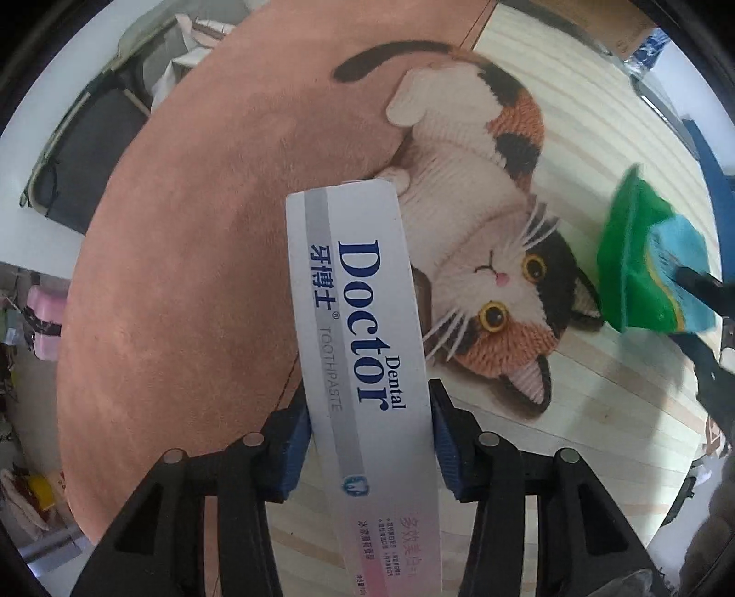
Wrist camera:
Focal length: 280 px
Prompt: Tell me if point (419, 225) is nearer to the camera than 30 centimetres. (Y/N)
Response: Y

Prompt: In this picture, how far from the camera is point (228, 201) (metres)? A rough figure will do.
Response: approx. 0.17 metres

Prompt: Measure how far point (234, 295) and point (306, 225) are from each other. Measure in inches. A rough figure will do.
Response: approx. 4 inches

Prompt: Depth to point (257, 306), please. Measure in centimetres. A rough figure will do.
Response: approx. 16 centimetres

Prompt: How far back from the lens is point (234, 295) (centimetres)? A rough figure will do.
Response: approx. 16 centimetres

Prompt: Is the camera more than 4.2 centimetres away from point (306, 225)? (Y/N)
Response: Y

